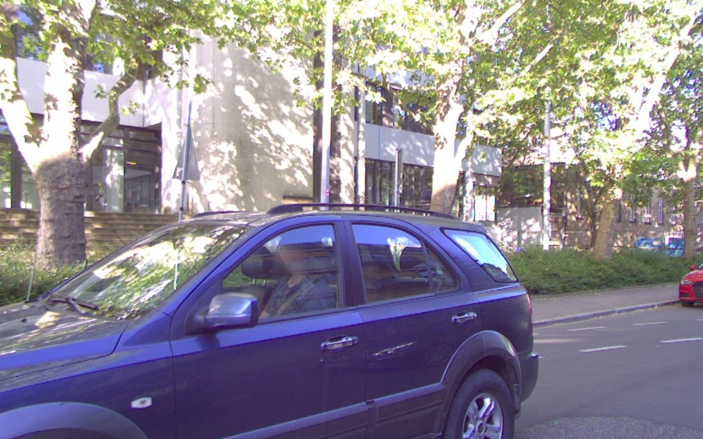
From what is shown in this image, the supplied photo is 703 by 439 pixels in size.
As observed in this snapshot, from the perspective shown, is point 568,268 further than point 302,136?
No

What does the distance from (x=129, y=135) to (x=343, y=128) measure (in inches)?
352

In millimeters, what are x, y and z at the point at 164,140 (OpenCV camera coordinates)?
(-6544, -2654, 20386)

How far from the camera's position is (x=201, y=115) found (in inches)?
747

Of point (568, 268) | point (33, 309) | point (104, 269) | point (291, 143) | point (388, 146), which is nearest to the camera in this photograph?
point (33, 309)

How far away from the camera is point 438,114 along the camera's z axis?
46.2ft

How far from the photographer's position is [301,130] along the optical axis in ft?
68.1

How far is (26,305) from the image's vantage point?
2846mm

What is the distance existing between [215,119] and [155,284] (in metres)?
16.8

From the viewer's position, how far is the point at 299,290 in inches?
134

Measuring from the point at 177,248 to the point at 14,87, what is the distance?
23.4 feet

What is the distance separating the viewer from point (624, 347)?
909cm

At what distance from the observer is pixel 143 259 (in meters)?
3.08

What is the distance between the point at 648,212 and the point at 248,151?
173 ft

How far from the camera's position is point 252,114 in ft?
63.5

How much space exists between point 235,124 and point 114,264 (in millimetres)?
16251

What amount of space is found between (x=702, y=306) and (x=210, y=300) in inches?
591

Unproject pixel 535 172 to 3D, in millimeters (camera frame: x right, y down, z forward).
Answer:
(15337, -3741, 51275)

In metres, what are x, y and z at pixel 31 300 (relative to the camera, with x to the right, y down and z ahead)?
(-1.81, 0.44, 3.23)

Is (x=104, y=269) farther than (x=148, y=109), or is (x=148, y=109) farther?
(x=148, y=109)

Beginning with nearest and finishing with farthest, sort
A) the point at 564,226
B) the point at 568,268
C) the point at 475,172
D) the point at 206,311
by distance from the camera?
the point at 206,311 < the point at 568,268 < the point at 475,172 < the point at 564,226

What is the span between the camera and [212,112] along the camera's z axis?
62.1 ft

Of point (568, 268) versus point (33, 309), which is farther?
point (568, 268)
